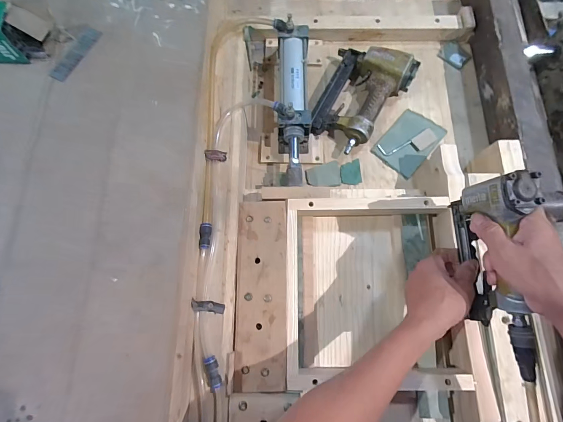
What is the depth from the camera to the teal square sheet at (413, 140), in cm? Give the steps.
Opposite edges: (428, 118), (388, 166)
Actual size across the view ≈ 12.5 cm
Size in pixels = √((428 - 388)² + (166 - 118)²) = 62 px
Focal length ≈ 300 px
Depth = focal length × actual size / size in pixels = 300 × 12.5 / 62 = 60.5 cm
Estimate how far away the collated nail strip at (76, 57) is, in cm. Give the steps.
Opposite edges: (94, 29), (54, 78)
Actual size across the view ≈ 10.3 cm
Size in pixels = √((94 - 54)² + (78 - 29)²) = 63 px
Depth = focal length × actual size / size in pixels = 300 × 10.3 / 63 = 49.0 cm
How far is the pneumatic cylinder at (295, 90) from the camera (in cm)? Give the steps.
Opposite edges: (291, 14), (295, 186)
Actual size across the view ≈ 32.7 cm
Size in pixels = √((295 - 291)² + (186 - 14)²) = 172 px
Depth = focal length × actual size / size in pixels = 300 × 32.7 / 172 = 57.0 cm
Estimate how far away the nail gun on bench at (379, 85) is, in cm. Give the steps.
Opposite edges: (391, 48), (345, 154)
Actual size across the view ≈ 22.9 cm
Size in pixels = √((391 - 345)² + (154 - 48)²) = 116 px
Depth = focal length × actual size / size in pixels = 300 × 22.9 / 116 = 59.2 cm
